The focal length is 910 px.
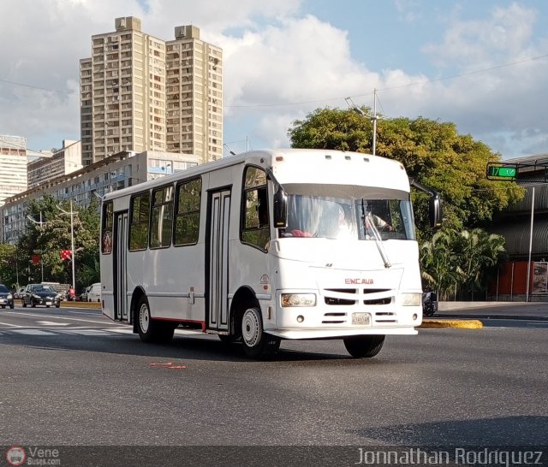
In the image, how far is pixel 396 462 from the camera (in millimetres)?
5883

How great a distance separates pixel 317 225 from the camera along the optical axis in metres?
13.0

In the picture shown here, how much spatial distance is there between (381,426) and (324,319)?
5.31m

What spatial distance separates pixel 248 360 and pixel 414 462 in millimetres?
7877

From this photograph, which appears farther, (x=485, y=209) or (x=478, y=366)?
(x=485, y=209)

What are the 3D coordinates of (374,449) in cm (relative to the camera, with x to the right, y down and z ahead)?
(70, 151, 631)

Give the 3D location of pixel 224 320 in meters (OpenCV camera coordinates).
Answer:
(-0.77, 1.36, 14.19)

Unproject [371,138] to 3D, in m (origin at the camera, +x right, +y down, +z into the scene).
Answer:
(5.90, -5.79, 54.94)

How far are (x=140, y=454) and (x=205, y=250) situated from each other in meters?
8.89

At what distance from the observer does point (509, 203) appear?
60.3 metres

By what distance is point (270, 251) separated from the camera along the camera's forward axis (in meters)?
12.9

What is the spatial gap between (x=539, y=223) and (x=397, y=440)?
2187 inches

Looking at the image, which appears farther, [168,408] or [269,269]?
[269,269]

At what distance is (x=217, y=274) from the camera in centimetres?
1457

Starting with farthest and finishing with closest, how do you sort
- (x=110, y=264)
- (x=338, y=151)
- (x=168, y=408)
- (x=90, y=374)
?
(x=110, y=264)
(x=338, y=151)
(x=90, y=374)
(x=168, y=408)

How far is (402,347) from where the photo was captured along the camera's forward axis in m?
16.2

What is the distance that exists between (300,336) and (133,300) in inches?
263

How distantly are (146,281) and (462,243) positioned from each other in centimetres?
3937

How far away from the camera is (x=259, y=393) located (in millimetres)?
9453

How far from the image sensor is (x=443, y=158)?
56.1 metres

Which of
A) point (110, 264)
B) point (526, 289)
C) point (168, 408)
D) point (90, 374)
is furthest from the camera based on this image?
point (526, 289)

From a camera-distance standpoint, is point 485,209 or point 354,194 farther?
point 485,209

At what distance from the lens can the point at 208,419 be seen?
772 centimetres
